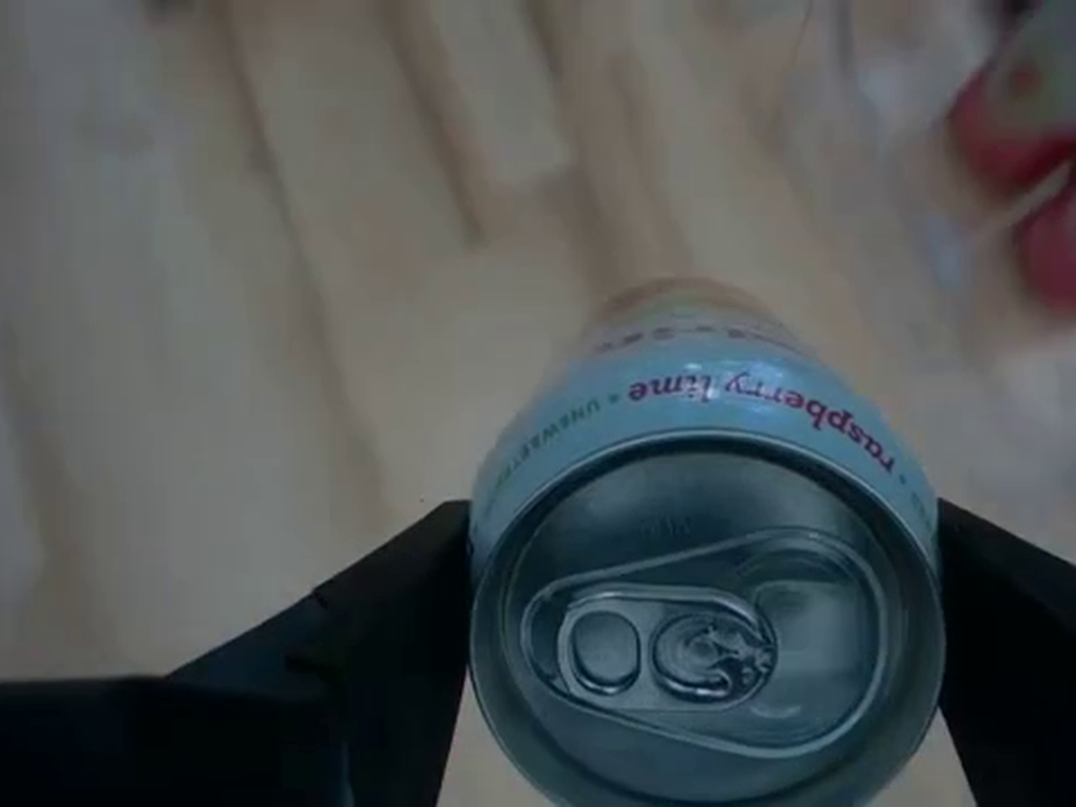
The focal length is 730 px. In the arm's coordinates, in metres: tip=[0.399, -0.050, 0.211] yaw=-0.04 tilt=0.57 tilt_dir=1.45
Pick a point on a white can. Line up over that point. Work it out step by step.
White can: pixel (705, 588)
Going straight down, the gripper lands at: (678, 529)
Error right in the picture ≈ -0.002 m
Error up in the picture ≈ -0.007 m
Picture right, in the arm's axes = (cos(yaw), sin(yaw)) = (cos(-0.04), sin(-0.04)) = (0.999, -0.040)
Picture up, in the arm's axes = (-sin(yaw), cos(yaw)) = (0.040, 0.999)
Move = error right × picture right + error up × picture up = -0.002 × (0.999, -0.040) + (-0.007) × (0.040, 0.999) = (-0.002, -0.007) m
Target = tip + move = (0.399, -0.050) + (-0.002, -0.007) = (0.397, -0.057) m
Distance to move = √((-0.002)² + (-0.007)²) = 0.007 m
Lined up already (within 0.02 m)? 0.007 < 0.02, so yes
